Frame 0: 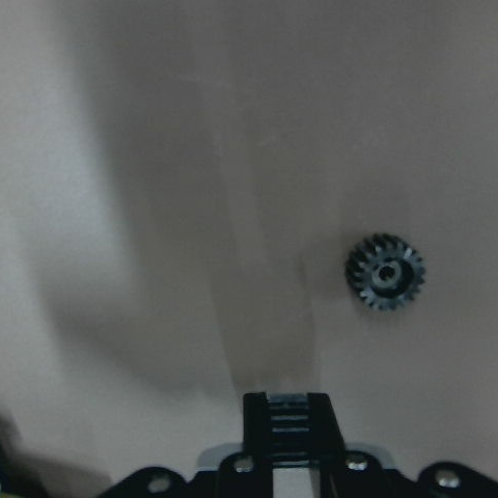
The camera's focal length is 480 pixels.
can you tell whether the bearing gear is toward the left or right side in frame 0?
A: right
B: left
A

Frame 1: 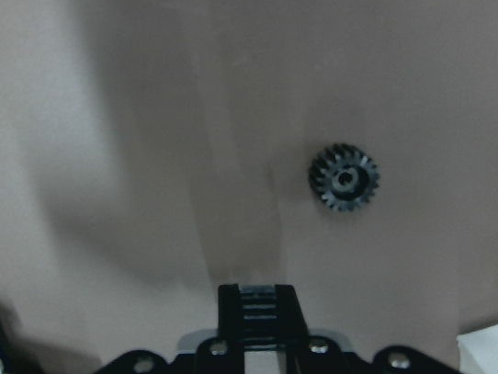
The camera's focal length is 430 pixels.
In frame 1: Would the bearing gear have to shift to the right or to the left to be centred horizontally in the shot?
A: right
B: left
B

